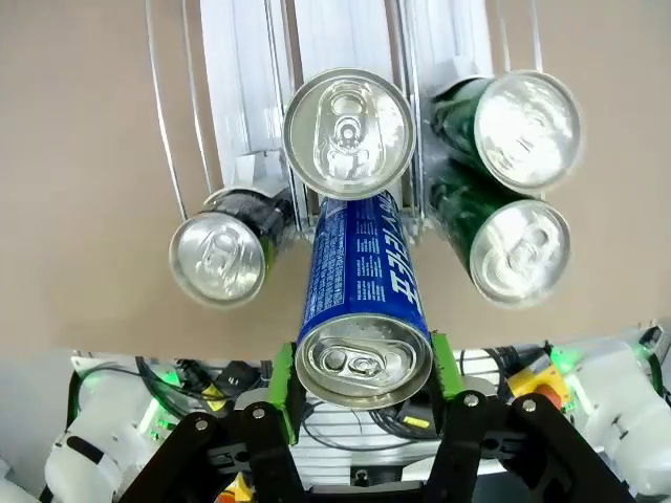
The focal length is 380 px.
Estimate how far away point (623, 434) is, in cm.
36.2
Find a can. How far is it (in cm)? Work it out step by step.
Position in the image: (348, 133)
Opposite edges: (283, 134), (415, 134)
Size in pixels = 415 - 283 = 132 px
Actual size ≈ 5.1 cm
Depth = focal length * actual size / size in pixels = 380 * 5.1 / 132 = 14.7 cm
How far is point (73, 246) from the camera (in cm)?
33.0
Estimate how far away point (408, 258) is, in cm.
16.4
